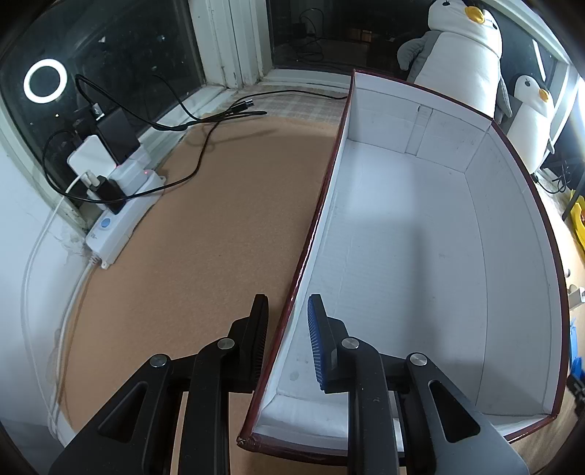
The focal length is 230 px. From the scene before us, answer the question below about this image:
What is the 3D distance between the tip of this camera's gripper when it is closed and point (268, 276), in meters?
0.058

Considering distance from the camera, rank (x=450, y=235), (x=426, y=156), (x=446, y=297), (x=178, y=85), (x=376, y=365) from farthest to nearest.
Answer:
(x=178, y=85) > (x=426, y=156) > (x=450, y=235) > (x=446, y=297) > (x=376, y=365)

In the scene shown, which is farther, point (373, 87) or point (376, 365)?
point (373, 87)

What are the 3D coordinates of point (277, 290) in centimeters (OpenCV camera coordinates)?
(-0.9, 3.8, 17.9)

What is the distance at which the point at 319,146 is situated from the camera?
0.881ft

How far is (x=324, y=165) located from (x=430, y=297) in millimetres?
182

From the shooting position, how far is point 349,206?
0.215 metres

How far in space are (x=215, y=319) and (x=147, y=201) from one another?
0.165 meters

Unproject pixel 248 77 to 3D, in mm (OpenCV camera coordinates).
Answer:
(-87, -360, 386)

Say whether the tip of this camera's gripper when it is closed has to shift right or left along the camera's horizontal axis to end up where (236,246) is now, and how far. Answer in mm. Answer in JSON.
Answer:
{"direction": "left", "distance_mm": 47}

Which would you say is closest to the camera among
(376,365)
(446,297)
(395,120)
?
(376,365)

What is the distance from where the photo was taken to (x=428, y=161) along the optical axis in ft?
0.825

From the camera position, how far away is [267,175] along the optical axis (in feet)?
0.805

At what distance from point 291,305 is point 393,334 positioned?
122 mm

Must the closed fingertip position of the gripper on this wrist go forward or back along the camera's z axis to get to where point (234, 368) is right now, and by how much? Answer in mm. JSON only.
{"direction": "back", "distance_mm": 60}

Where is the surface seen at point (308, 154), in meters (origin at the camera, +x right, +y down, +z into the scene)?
(0.025, -0.109, 0.260)

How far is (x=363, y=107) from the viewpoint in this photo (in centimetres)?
22.3

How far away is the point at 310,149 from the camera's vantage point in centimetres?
26.6

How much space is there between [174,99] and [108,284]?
0.339 metres

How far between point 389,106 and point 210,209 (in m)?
0.238

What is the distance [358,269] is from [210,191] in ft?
0.580

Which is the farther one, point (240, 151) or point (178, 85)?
point (178, 85)

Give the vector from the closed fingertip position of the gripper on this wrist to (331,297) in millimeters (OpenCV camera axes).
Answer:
(34, 8, 41)

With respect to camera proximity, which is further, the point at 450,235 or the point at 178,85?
the point at 178,85

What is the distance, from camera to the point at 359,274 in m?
0.180

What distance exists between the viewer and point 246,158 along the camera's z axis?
26.4 cm

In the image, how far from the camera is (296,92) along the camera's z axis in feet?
1.209
